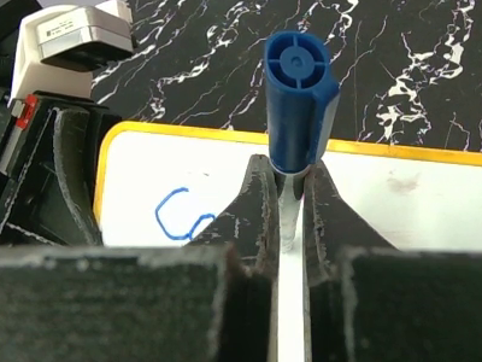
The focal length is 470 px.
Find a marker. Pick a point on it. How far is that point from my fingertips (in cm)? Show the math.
Where the fingertips would meet: pixel (294, 173), depth ≈ 14.9 cm
Marker: pixel (301, 87), depth ≈ 8.3 cm
Ahead = object depth - fingertip depth = 8.3 - 14.9 = -6.6 cm
Right of the fingertips ≈ 0.2 cm
Down from the fingertips ≈ -2.4 cm
Distance = sqrt(ahead^2 + right^2 + down^2) = sqrt((-6.6)^2 + 0.2^2 + (-2.4)^2) = 7.0 cm
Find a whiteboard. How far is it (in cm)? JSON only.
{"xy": [168, 179], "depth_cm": 26.6}
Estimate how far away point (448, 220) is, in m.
0.200
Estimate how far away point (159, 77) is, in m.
0.575
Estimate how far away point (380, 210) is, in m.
0.210
